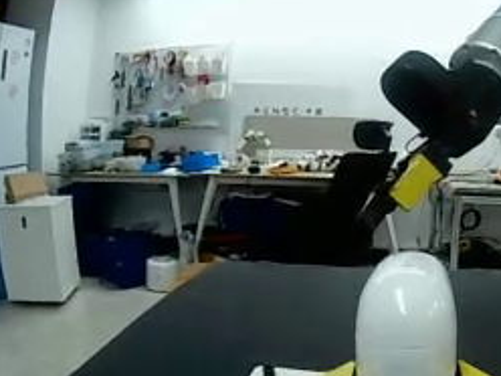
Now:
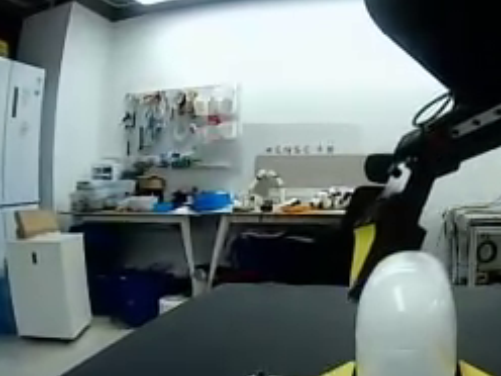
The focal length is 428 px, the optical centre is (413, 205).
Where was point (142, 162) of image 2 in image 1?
[130, 121]
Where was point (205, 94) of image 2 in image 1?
[194, 53]
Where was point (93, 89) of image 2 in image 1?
[83, 49]
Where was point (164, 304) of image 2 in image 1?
[152, 265]
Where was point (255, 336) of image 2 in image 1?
[258, 323]
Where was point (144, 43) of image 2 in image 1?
[134, 2]
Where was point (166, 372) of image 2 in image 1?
[177, 362]
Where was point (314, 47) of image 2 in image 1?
[306, 9]
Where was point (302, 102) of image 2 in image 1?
[292, 63]
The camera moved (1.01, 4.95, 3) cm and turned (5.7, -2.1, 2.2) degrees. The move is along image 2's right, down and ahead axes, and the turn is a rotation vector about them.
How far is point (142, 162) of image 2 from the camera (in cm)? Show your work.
In image 1: (130, 121)
Lens distortion: too large to triangulate
Depth by eye: about 304.2 cm
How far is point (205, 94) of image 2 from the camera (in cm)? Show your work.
In image 1: (194, 53)
Lens distortion: too large to triangulate
Depth by eye: about 304.0 cm
